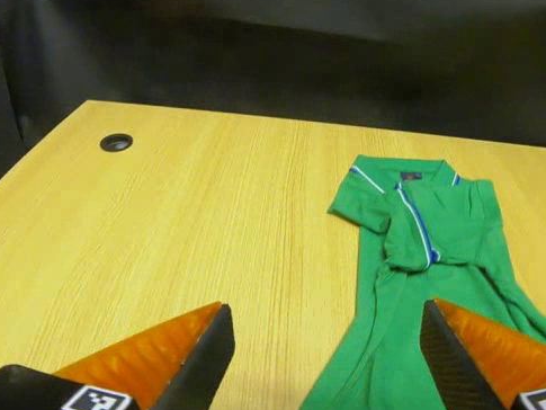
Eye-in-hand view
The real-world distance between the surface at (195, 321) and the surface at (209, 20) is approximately 49.2 cm.
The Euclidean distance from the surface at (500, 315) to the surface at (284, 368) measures 22.0 cm.
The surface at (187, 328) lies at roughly 12.5 cm from the camera.
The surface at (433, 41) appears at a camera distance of 45.1 cm.
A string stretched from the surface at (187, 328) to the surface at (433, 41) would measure 53.7 cm.
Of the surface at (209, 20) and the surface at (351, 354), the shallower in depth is the surface at (351, 354).
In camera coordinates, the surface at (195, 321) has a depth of 13.1 cm.
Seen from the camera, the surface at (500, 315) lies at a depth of 30.1 cm.
